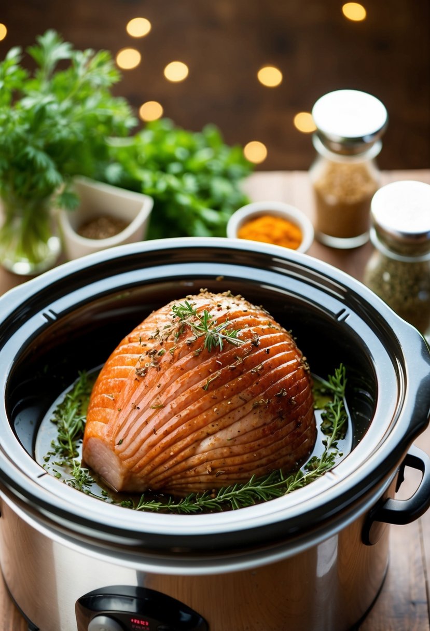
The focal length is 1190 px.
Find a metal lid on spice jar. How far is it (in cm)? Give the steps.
Location: (349, 120)
Endpoints: (313, 120), (387, 122)
Size in the image = sqrt((387 - 313)^2 + (122 - 120)^2) = 74 px
Physical size: about 6.8 cm
Distance = focal length * physical size / size in the image = 1190 * 6.8 / 74 = 109.4 cm
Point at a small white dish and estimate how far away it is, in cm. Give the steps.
Location: (103, 206)
Endpoints: (60, 230), (152, 200)
Size in the image = sqrt((152 - 60)^2 + (230 - 200)^2) = 97 px
Physical size: about 9.1 cm
Distance = focal length * physical size / size in the image = 1190 * 9.1 / 97 = 111.6 cm
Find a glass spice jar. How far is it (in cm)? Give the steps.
Location: (345, 165)
Endpoints: (339, 247), (350, 90)
Size in the image = sqrt((350 - 339)^2 + (247 - 90)^2) = 157 px
Physical size: about 14.9 cm
Distance = focal length * physical size / size in the image = 1190 * 14.9 / 157 = 112.9 cm
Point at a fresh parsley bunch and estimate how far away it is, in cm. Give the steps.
Location: (180, 177)
Endpoints: (111, 146), (245, 203)
Size in the image = sqrt((245 - 111)^2 + (203 - 146)^2) = 146 px
Physical size: about 14.3 cm
Distance = focal length * physical size / size in the image = 1190 * 14.3 / 146 = 116.6 cm
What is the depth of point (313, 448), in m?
0.870
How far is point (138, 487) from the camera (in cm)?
84.0
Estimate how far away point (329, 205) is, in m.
1.129
